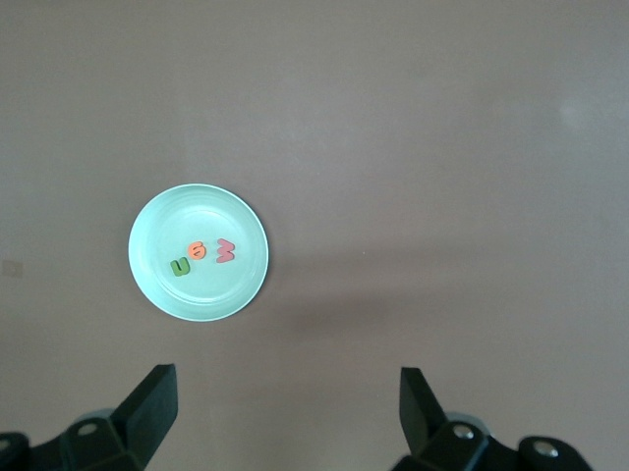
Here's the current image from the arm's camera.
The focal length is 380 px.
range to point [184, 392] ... 0.586 m
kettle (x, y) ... kettle not visible
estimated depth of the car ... no car visible
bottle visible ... no
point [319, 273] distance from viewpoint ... 0.566 m
